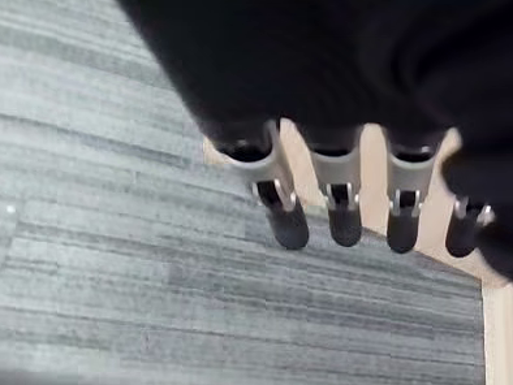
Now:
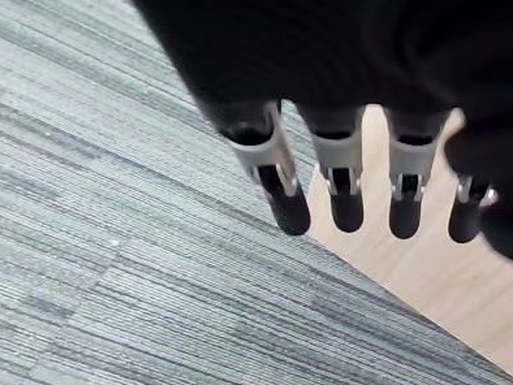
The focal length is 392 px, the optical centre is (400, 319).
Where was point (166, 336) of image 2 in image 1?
[98, 297]
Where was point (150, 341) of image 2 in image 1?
[84, 306]
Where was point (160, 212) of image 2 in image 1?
[49, 166]
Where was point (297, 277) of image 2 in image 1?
[222, 210]
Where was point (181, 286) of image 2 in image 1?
[98, 243]
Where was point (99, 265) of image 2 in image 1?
[2, 238]
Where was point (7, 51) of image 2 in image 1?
out of view
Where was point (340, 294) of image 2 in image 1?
hidden
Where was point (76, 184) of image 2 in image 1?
out of view
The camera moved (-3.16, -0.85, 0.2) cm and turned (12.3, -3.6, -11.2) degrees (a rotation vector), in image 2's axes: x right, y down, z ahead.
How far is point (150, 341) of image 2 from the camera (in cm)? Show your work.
Same point in image 1: (84, 306)
Lens distortion: small
Without the rotation = (84, 306) rotated by (-12.3, 3.6, 11.2) degrees = (123, 332)
Shift in x = 123 − 150 = -27 px
Pixels from centre = 123 − 400 = -277 px
Depth = (focal length × move right − pixels from centre × move ahead) / shift = (392 × (-3.16) − (-277) × 0.2) / (-27) = (-1238.72 − (-55.4)) / (-27) = -1183.32 / (-27) = 43.8 cm
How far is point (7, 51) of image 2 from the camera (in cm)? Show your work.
Same point in image 1: out of view, so can't triangulate
Estimated depth ≈ 51.7 cm
